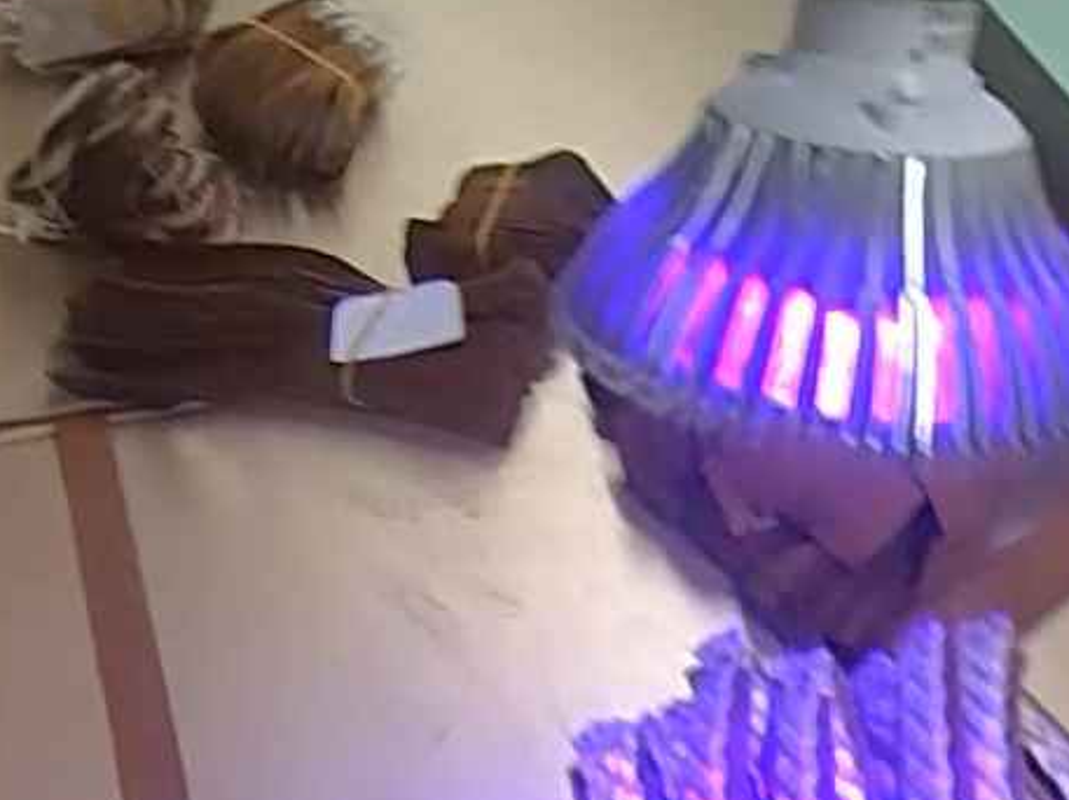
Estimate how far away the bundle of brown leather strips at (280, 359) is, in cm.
53.7
